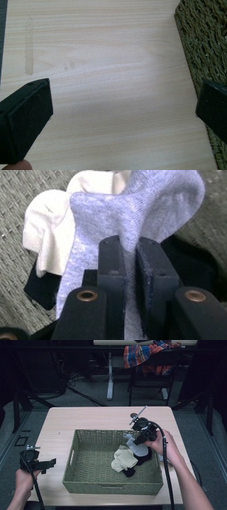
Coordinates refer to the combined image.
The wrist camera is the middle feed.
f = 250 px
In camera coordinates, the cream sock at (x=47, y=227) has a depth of 233 millimeters.
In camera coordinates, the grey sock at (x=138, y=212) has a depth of 99 millimeters.
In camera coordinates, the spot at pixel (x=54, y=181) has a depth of 263 millimeters.
